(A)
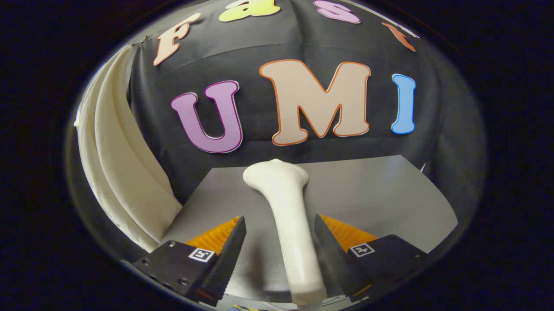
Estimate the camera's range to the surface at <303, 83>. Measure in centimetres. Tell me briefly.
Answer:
Roughly 35.6 centimetres from the viewpoint.
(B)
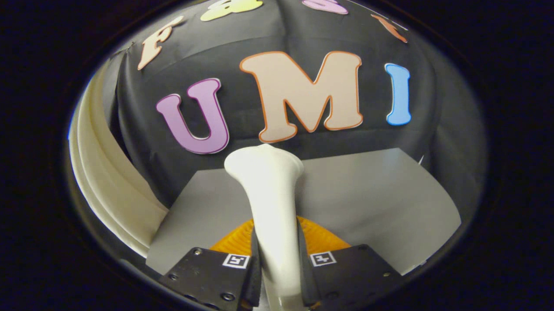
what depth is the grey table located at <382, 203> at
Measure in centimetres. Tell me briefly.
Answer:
Somewhere near 18.9 centimetres.
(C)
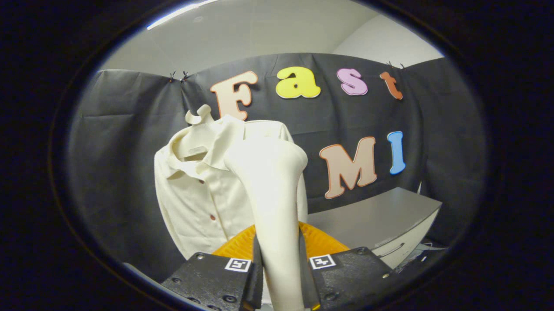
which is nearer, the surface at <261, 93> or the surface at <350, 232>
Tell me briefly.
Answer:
the surface at <350, 232>
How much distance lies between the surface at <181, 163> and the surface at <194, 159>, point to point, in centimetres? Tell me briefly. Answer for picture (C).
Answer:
3.4 centimetres or so.
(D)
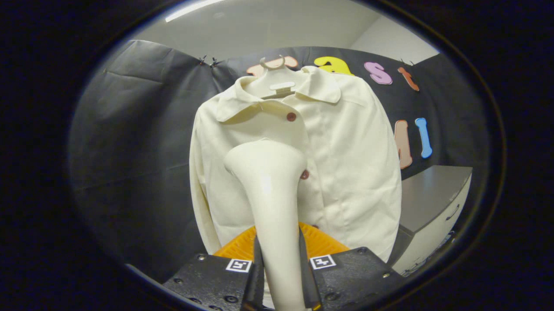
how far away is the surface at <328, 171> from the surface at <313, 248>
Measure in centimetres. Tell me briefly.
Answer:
Best guess: 14.1 centimetres.
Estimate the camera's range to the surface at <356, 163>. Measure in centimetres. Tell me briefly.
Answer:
Close to 19.7 centimetres.
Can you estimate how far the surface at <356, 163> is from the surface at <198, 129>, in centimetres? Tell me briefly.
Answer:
Roughly 29.5 centimetres.
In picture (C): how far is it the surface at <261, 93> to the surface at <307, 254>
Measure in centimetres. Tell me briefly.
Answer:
75.7 centimetres
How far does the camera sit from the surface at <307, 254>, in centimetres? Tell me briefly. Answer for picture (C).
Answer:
7.0 centimetres.
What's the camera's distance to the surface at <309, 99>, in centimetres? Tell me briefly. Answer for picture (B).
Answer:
It's roughly 35.7 centimetres from the lens.
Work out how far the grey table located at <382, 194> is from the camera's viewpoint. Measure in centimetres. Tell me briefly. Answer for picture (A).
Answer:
23.3 centimetres.
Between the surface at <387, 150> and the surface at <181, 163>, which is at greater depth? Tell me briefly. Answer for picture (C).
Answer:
The surface at <387, 150> is the farther one.
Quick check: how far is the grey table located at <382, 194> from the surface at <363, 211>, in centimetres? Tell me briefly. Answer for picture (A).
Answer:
About 7.8 centimetres, straight-line.
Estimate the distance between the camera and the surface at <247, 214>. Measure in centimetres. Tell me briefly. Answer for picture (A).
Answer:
Looks like 24.0 centimetres.
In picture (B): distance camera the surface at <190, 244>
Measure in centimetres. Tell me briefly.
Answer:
It's 15.7 centimetres away.
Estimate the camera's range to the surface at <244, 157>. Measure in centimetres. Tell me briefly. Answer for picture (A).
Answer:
Maybe 50.5 centimetres.
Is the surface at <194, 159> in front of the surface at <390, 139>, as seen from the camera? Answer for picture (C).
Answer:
yes
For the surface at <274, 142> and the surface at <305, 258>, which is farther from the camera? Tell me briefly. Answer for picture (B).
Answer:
That's the surface at <274, 142>.
